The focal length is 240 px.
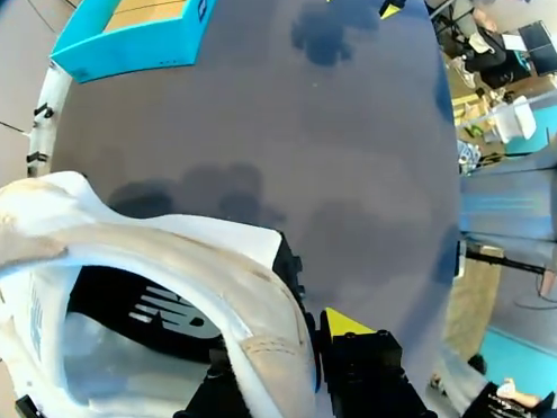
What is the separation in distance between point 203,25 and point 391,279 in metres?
0.67

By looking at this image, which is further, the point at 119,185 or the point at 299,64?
the point at 299,64

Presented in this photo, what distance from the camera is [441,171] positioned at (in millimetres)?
468

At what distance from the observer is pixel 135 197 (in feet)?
1.23

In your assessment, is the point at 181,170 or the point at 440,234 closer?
the point at 181,170

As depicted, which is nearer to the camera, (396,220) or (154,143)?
(154,143)

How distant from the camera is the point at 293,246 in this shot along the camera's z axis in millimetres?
416

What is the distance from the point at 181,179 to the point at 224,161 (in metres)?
0.08

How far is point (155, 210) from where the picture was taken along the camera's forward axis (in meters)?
0.38

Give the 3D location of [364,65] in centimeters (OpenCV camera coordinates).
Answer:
(18.1, -32.4, 43.9)

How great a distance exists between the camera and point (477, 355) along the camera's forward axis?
1.43 metres

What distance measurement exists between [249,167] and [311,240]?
6.65 inches

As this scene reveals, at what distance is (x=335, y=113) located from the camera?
0.43 metres

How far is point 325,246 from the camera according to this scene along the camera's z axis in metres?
0.42

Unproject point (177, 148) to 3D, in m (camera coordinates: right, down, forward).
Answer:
(-0.181, -0.107, 0.386)

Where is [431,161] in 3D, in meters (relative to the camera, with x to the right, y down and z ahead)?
(0.351, -0.115, 0.463)

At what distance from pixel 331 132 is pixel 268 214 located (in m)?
0.19

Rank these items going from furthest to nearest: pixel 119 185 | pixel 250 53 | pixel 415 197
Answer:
pixel 415 197, pixel 250 53, pixel 119 185

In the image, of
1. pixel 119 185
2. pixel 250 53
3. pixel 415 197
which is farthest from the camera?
pixel 415 197

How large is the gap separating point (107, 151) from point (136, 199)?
122mm

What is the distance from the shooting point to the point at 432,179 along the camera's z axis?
1.521ft

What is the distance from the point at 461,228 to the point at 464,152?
0.49 metres

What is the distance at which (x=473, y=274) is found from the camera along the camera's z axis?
140.9cm
